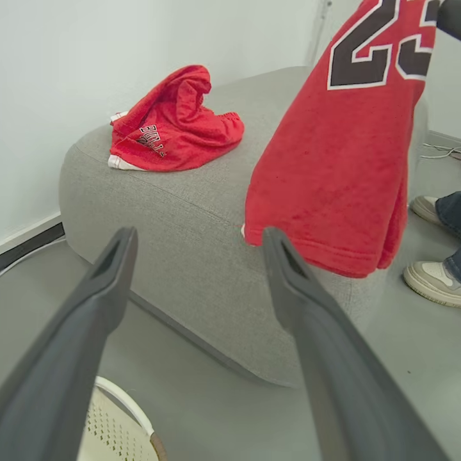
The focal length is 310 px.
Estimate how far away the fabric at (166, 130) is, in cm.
44.3
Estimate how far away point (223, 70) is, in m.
1.07
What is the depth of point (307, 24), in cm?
143.6
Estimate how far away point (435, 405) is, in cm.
49.0
